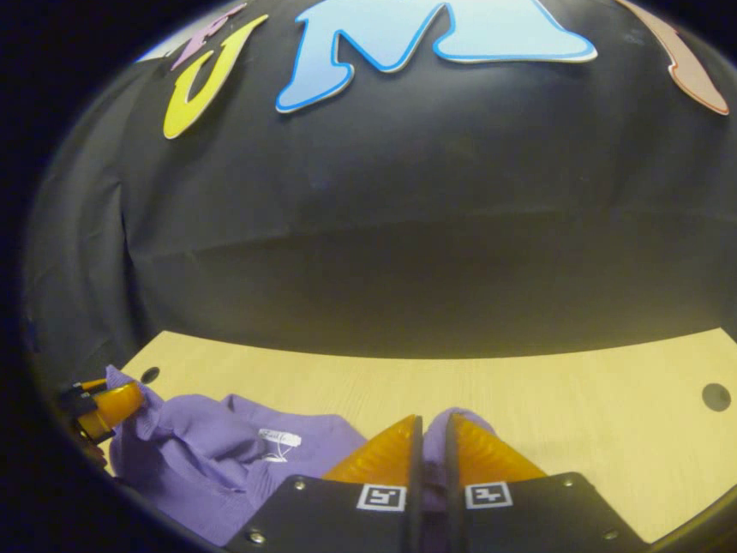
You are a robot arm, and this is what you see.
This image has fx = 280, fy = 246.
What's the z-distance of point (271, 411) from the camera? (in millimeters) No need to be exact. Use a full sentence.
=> Point (271, 411) lies at roughly 262 mm from the camera.
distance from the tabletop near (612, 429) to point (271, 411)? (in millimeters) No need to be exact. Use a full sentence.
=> The actual distance between the tabletop near (612, 429) and point (271, 411) is close to 352 mm.
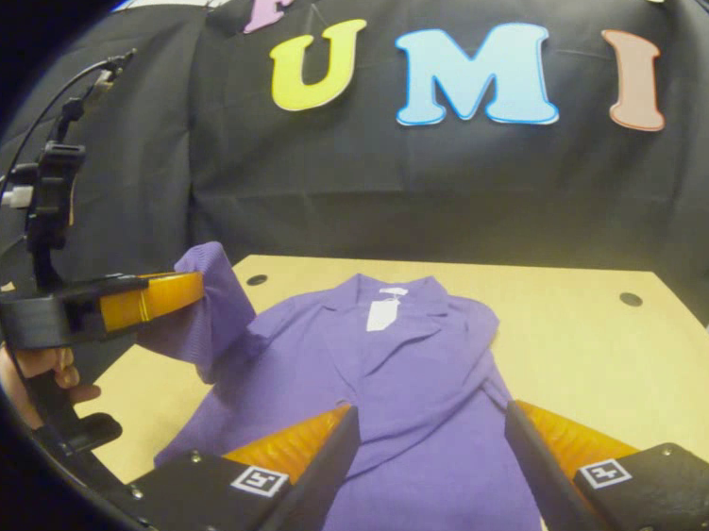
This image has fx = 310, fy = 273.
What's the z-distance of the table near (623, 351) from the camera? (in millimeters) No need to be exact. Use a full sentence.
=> The table near (623, 351) lies at roughly 298 mm from the camera.
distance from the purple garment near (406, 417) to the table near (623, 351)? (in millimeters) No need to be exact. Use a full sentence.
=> The actual distance between the purple garment near (406, 417) and the table near (623, 351) is close to 344 mm.
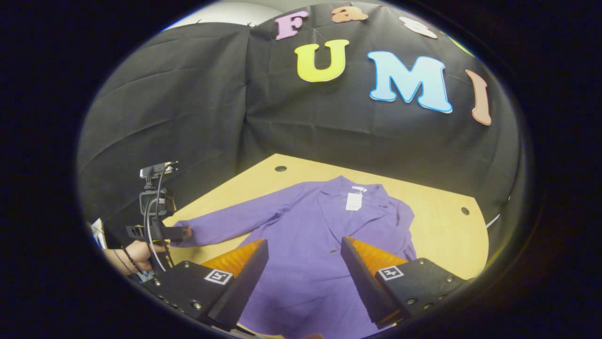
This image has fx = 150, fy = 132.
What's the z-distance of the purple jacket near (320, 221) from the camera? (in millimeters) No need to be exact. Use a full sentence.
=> The purple jacket near (320, 221) lies at roughly 364 mm from the camera.
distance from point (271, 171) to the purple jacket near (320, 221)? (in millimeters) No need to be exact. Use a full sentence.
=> The actual distance between point (271, 171) and the purple jacket near (320, 221) is close to 354 mm.
